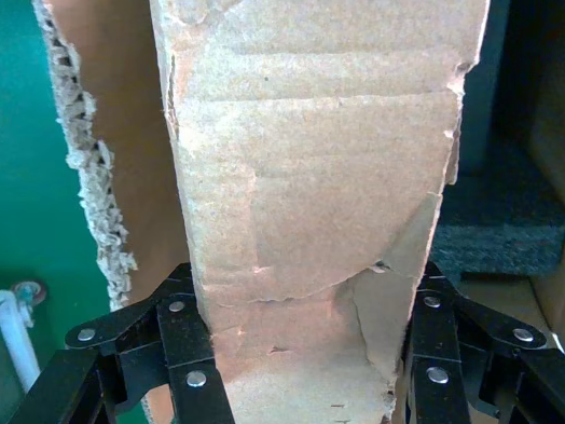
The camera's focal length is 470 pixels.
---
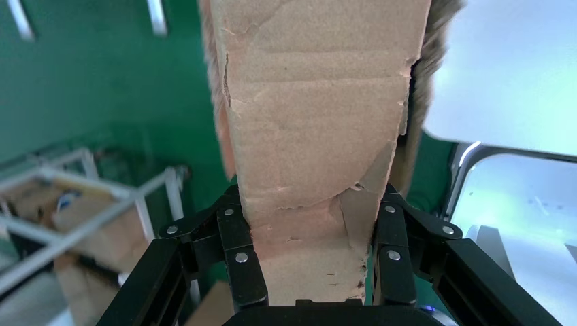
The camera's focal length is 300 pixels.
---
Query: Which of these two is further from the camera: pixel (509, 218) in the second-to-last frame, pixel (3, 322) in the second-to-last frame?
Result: pixel (3, 322) in the second-to-last frame
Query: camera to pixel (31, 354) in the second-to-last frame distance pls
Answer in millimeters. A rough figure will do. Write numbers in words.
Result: one thousand four hundred eleven millimetres
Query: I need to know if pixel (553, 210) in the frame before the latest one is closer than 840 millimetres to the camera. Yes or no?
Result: yes
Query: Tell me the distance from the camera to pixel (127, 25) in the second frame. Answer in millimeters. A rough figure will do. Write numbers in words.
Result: one thousand four hundred twenty-two millimetres
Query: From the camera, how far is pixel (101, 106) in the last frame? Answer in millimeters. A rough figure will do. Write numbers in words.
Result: one thousand seven hundred eighty-five millimetres
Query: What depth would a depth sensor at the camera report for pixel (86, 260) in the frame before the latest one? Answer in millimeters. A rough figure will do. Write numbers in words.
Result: one thousand three hundred ninety millimetres
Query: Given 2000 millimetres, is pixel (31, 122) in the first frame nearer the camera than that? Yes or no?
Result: yes
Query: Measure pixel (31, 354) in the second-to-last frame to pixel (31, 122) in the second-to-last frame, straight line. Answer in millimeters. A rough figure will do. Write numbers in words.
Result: seven hundred twenty millimetres
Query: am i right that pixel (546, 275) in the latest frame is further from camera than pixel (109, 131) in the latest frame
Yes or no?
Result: no
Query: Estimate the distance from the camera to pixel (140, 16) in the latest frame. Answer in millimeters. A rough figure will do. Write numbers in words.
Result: one thousand three hundred seventy-seven millimetres
